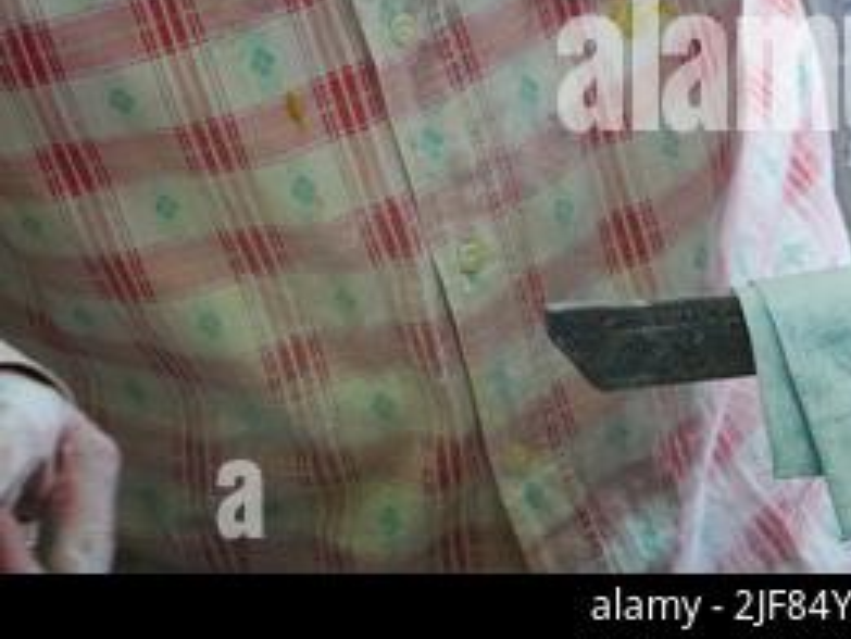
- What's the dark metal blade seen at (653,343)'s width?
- Best guess: 3.0 cm.
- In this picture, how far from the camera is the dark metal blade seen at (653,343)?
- I'd estimate 112.0 cm.
